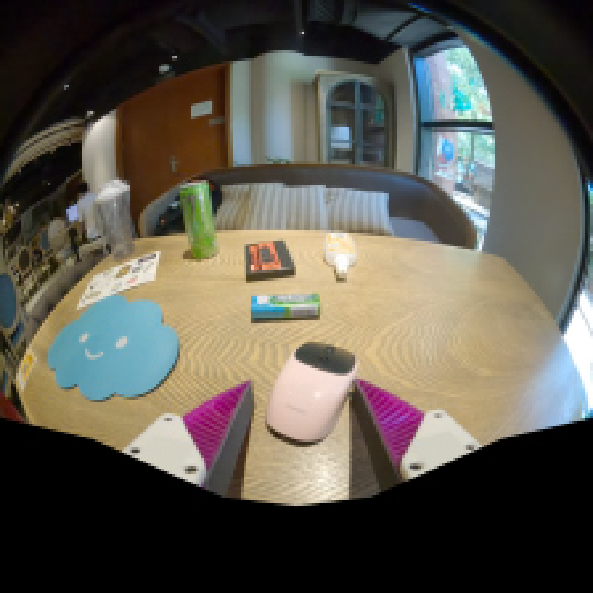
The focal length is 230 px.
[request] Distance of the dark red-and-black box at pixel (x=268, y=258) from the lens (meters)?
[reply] 0.388m, roughly.
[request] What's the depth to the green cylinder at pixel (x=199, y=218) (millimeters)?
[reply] That's 384mm.
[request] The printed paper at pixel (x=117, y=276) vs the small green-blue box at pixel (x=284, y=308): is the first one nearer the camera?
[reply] No
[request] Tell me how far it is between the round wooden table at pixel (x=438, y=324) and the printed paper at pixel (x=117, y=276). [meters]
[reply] Roughly 0.614m in a straight line.
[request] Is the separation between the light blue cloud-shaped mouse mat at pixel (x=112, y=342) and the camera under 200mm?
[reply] No
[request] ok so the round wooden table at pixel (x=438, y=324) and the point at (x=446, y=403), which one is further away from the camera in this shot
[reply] The round wooden table at pixel (x=438, y=324) is further away.
